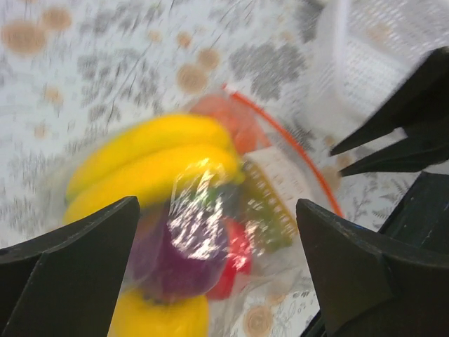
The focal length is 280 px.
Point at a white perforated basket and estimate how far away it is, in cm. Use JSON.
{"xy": [370, 42], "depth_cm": 47.6}
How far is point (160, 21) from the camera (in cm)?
34.4
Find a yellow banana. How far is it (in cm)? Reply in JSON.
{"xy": [151, 178], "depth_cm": 19.4}
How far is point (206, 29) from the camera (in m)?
0.367
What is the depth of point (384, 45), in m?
0.478
